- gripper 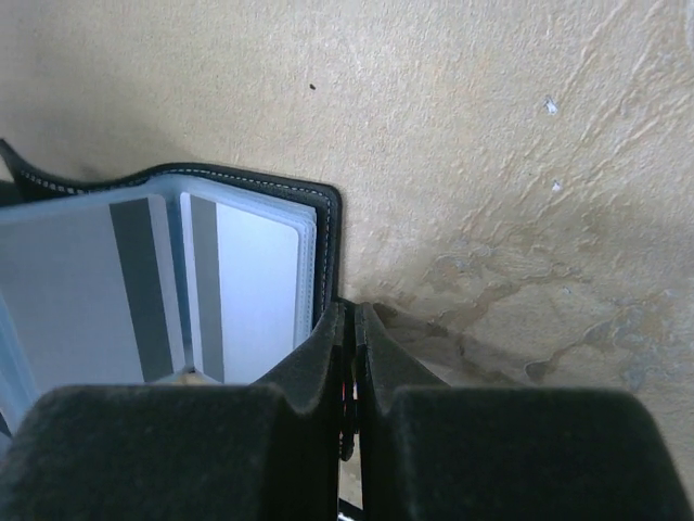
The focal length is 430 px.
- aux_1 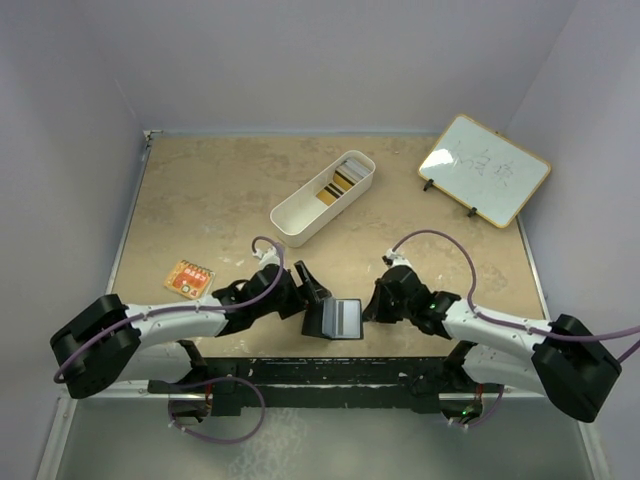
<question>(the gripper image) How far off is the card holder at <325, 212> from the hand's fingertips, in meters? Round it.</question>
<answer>approx 0.04 metres</answer>
